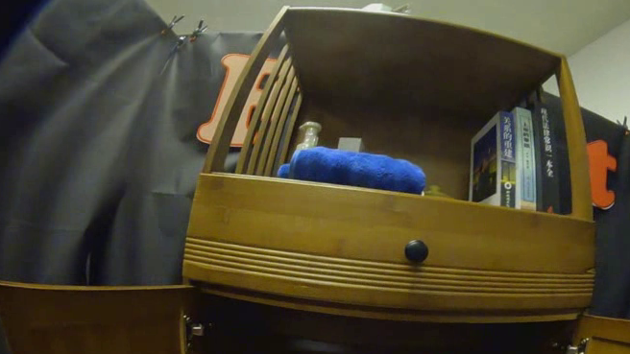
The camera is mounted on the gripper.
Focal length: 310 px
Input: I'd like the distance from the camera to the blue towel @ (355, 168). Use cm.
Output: 37.6 cm.
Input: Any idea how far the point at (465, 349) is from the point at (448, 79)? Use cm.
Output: 71.4 cm.
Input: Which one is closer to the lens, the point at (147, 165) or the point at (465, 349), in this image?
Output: The point at (465, 349).
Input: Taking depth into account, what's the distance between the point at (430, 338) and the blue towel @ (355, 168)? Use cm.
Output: 49.4 cm.
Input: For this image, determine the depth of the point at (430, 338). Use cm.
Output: 55.6 cm.
